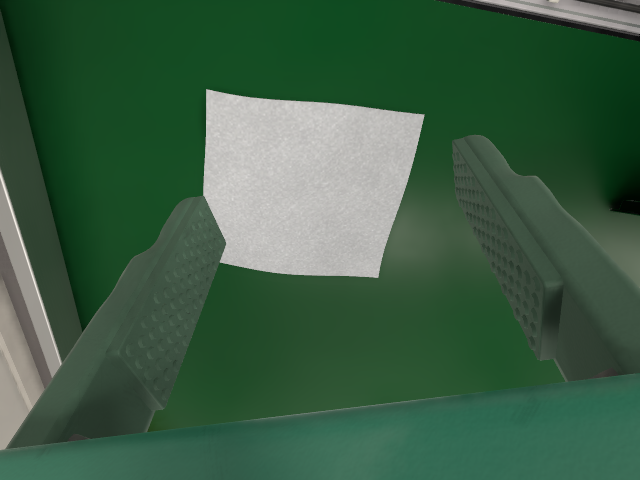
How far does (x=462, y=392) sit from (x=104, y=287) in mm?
390

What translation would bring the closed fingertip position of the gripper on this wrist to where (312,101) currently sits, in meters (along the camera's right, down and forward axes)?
(-0.008, -0.076, 0.128)

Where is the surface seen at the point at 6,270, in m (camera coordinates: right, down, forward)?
(-1.056, 0.103, 1.366)

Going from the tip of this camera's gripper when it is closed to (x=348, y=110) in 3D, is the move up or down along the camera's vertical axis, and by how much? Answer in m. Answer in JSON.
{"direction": "up", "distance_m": 0.071}

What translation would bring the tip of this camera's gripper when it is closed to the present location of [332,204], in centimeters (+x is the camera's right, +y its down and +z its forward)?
(0.7, -1.1, 17.4)

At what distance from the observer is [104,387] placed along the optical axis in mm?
85

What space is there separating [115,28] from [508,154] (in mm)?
274

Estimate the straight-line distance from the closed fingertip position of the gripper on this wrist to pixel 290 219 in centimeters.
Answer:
18.5

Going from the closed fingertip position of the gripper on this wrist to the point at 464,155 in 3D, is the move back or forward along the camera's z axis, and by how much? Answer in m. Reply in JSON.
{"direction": "back", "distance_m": 0.027}

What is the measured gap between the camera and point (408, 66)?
25.9cm

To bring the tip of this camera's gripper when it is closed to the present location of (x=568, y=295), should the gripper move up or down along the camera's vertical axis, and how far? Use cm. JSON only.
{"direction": "down", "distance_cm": 2.7}

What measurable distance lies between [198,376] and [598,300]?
1.476 ft

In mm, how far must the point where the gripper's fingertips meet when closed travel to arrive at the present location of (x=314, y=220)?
183

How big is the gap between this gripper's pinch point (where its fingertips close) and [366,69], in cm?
15.0

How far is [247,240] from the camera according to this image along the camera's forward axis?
341 mm

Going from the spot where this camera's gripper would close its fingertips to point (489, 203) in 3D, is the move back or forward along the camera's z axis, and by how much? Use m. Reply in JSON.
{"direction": "back", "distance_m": 0.046}

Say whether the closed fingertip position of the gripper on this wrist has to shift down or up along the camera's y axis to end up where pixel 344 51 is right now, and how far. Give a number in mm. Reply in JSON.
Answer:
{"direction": "up", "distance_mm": 101}

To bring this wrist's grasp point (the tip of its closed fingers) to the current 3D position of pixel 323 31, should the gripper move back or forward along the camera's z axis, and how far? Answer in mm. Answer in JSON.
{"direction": "forward", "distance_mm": 104}

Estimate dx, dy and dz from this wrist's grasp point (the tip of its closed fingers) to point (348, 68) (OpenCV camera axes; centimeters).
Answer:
(1.5, -9.3, 11.6)

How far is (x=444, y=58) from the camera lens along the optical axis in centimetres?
25.6
